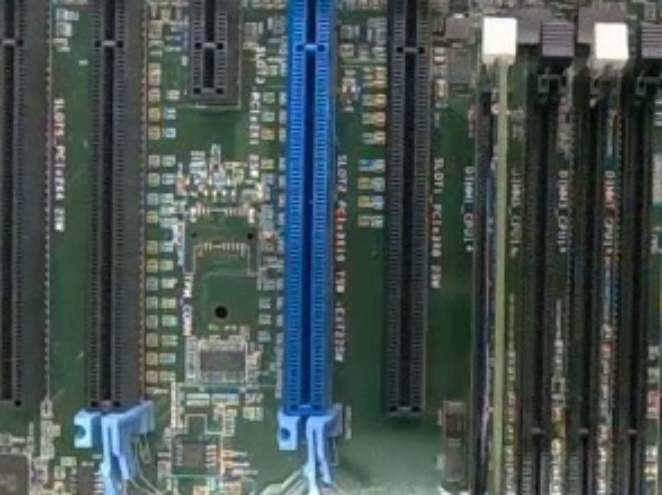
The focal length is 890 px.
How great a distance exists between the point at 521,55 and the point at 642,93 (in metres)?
0.027

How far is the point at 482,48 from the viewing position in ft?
0.574

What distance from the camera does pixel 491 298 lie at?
0.189 meters

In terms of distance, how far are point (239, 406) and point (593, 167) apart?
0.092 metres

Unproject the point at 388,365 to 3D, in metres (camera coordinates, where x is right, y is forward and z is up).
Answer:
(0.013, 0.190, -0.025)

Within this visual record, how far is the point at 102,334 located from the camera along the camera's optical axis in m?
0.194

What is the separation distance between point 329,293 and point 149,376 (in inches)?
1.70

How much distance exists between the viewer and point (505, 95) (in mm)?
181

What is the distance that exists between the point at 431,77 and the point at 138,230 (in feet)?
0.233

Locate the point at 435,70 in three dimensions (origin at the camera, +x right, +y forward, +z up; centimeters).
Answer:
(2.3, 19.1, 3.8)

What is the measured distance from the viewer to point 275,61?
19.5 centimetres

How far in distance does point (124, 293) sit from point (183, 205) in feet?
0.074

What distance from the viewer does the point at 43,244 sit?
0.658ft

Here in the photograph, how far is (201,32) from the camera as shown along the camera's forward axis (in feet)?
0.618

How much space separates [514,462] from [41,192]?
117mm

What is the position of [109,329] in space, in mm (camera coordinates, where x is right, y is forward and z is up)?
(-46, 195, -17)

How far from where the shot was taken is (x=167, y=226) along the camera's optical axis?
0.198m

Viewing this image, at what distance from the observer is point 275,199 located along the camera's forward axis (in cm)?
19.5
